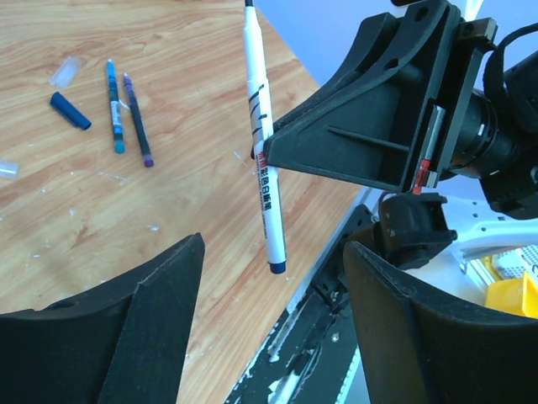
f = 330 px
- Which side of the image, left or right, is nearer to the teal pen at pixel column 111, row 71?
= left
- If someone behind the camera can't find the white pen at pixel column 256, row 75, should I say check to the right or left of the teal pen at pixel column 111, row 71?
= right
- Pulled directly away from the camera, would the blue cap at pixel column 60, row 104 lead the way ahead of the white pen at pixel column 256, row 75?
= yes
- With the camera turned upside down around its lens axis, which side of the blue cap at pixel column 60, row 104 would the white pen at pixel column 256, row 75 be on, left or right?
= left
